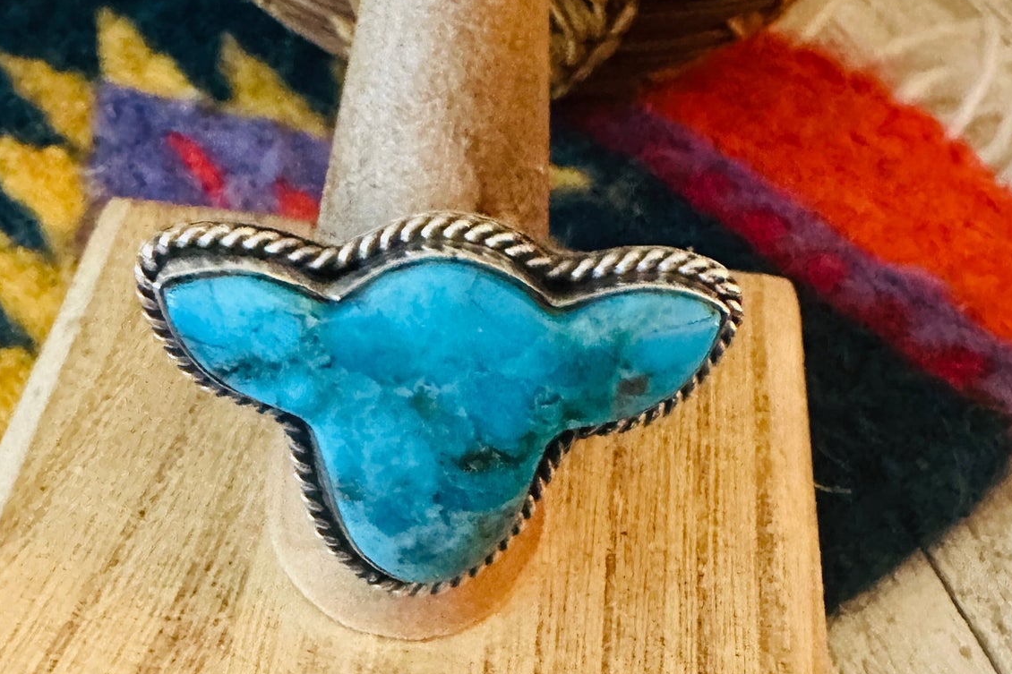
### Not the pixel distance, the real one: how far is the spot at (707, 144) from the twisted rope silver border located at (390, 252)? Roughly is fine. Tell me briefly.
Close to 113mm.

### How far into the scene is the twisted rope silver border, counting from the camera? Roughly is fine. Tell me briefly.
Approximately 153mm.

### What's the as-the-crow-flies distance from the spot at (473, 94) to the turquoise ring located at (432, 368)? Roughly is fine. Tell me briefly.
Straight line: 24mm.

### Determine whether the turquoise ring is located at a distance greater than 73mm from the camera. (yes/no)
yes

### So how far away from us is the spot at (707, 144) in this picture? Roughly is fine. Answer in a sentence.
I'd say 256mm.

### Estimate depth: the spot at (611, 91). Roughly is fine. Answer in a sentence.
The camera is 255mm from the spot at (611, 91).

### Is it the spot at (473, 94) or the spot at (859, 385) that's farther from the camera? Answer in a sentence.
The spot at (859, 385) is farther.

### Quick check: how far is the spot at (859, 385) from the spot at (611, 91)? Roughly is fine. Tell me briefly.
About 52mm.

